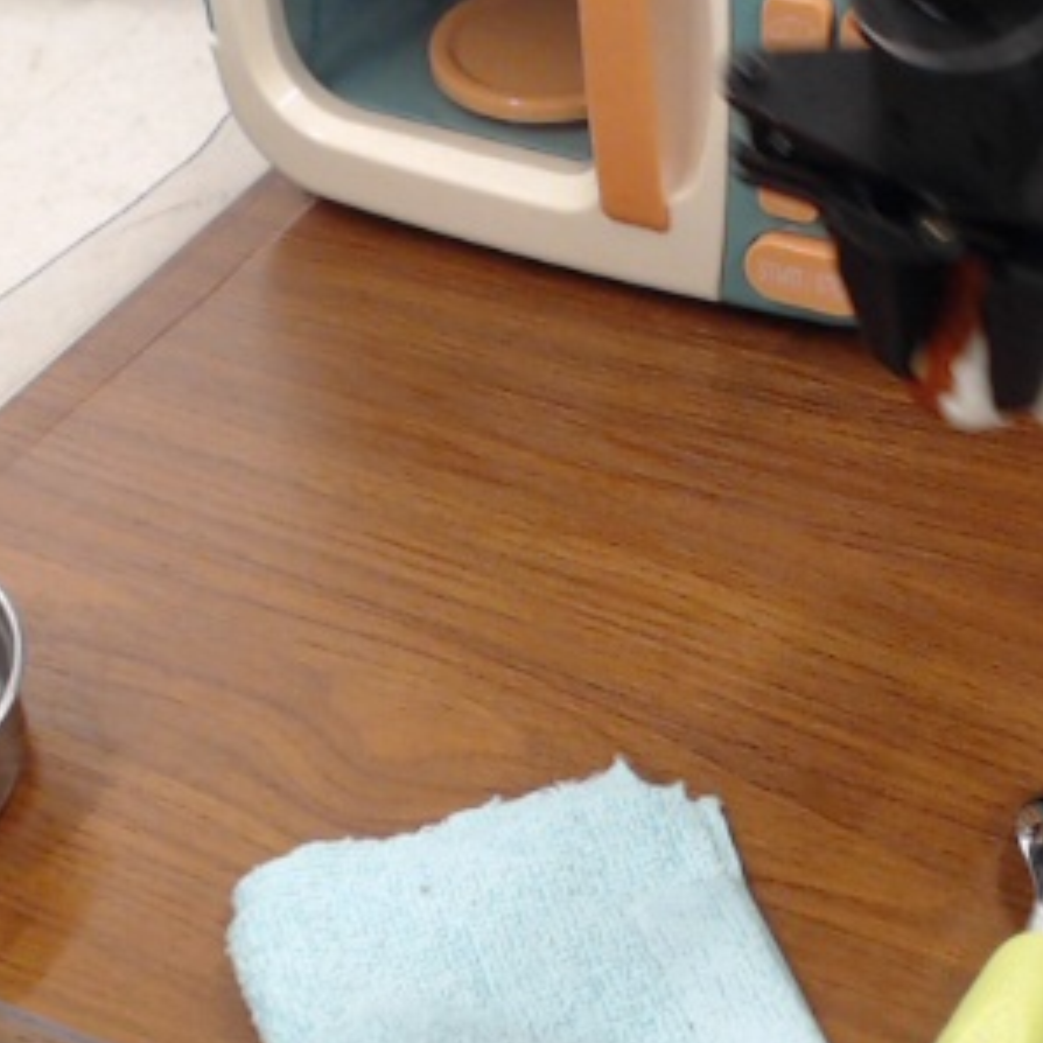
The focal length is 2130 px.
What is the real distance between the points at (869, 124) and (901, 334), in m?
0.065
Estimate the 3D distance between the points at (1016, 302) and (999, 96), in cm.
5.3
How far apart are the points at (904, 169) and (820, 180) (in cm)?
3.1
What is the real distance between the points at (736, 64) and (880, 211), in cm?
3.9
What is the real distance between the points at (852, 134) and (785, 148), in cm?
2.6
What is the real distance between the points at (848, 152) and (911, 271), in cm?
4.3
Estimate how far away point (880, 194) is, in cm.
41.1
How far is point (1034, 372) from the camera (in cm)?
42.5
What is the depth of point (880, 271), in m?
0.418
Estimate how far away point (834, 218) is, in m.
0.410
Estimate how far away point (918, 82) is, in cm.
36.5
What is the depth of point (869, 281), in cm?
42.3
